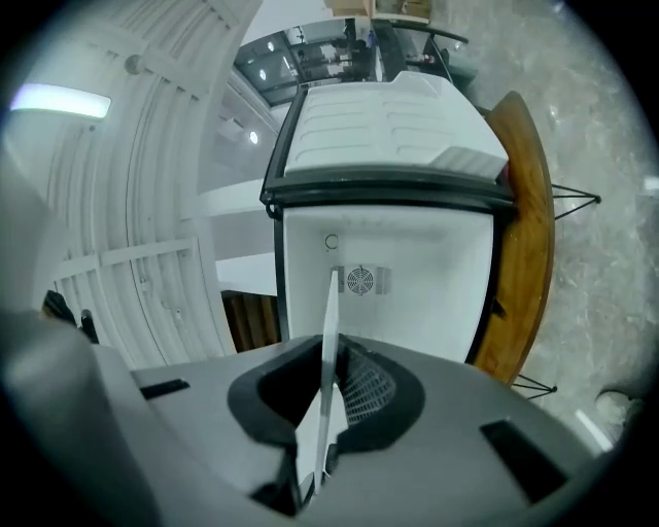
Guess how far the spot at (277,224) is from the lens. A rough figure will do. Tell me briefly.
That's 30 centimetres.
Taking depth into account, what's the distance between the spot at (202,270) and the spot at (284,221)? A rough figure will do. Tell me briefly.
Straight line: 178 centimetres.
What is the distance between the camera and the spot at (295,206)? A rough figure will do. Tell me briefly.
Estimated at 29 centimetres.
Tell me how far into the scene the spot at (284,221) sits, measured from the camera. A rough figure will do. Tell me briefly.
The camera is 30 centimetres from the spot at (284,221).
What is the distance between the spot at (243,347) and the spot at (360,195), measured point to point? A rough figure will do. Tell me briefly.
The distance is about 284 centimetres.
